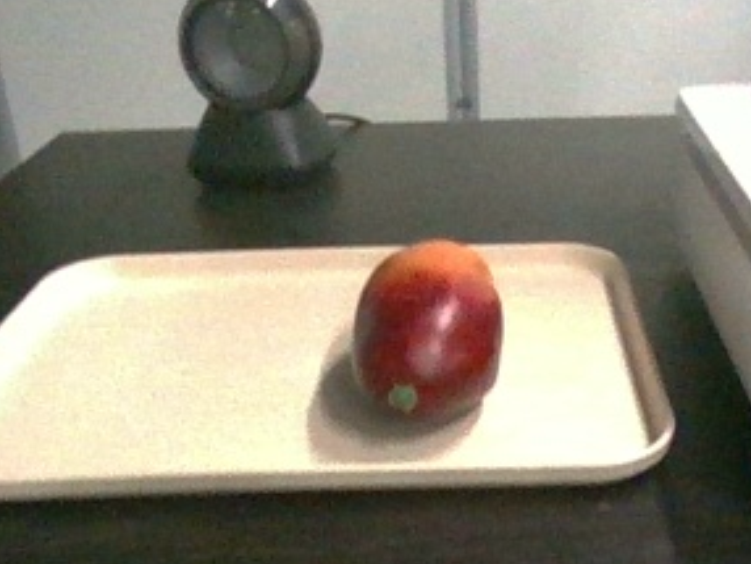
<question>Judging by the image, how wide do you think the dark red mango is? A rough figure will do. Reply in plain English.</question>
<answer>Best guess: 6 cm.</answer>
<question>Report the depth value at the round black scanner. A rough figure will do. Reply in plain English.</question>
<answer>Around 70 cm.</answer>
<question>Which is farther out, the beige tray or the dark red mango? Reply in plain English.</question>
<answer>The farther one is the beige tray.</answer>
